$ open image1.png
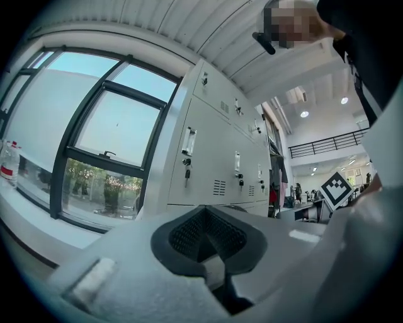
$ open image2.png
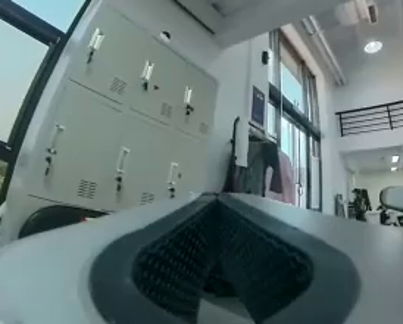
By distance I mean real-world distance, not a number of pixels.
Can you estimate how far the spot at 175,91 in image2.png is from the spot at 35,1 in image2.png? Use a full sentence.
As the crow flies, the spot at 35,1 in image2.png to the spot at 175,91 in image2.png is 50.3in.
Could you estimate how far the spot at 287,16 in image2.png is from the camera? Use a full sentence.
The camera depth at the spot at 287,16 in image2.png is 63.0in.
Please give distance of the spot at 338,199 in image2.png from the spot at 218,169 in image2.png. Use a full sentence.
Taking depth into account, the spot at 338,199 in image2.png and the spot at 218,169 in image2.png are 198.3in apart.
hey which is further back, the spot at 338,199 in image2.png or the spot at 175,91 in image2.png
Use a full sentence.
Of the spot at 338,199 in image2.png and the spot at 175,91 in image2.png, the more remote from the camera is the spot at 338,199 in image2.png.
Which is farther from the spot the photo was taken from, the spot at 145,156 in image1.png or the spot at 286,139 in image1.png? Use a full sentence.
Of the pair the spot at 145,156 in image1.png and the spot at 286,139 in image1.png, the one farther out is the spot at 286,139 in image1.png.
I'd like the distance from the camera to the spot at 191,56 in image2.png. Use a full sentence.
The distance from the camera to the spot at 191,56 in image2.png is 73.6in.
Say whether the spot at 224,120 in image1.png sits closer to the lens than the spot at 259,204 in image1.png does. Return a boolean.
True
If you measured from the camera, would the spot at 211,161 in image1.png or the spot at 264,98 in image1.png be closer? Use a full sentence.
Of the spot at 211,161 in image1.png and the spot at 264,98 in image1.png, the camera is closer to the spot at 211,161 in image1.png.
